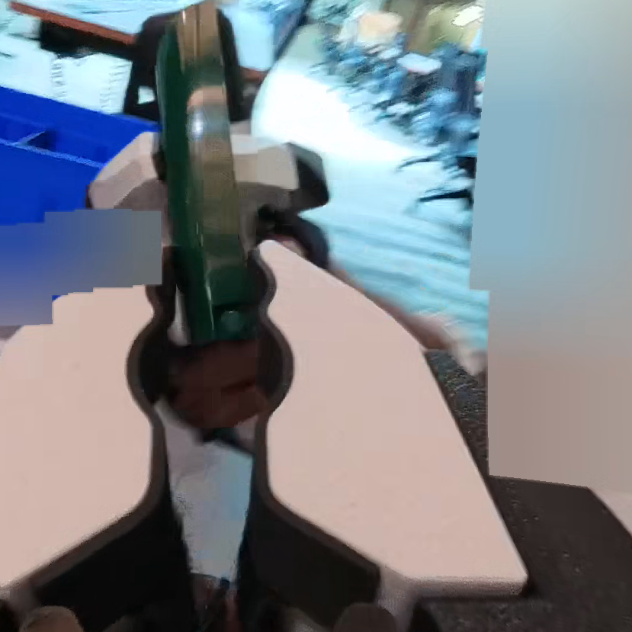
Now find how far pixel (123, 194) is from pixel (129, 521). Give it in millimetres. Roughly is fine. Digits only. -> 94
closest to cam between pixel (129, 521) and pixel (433, 229)? -> pixel (129, 521)
60 mm — is pixel (123, 194) closer than that to the camera? -> No.
Measure pixel (433, 229) to pixel (437, 511), straight line. Give it in millimetres. Roughly is fine. Digits only. -> 3690
Find the distance between pixel (437, 511) and the camera. Give it in millimetres. Roughly is fine. Digits only. -> 75
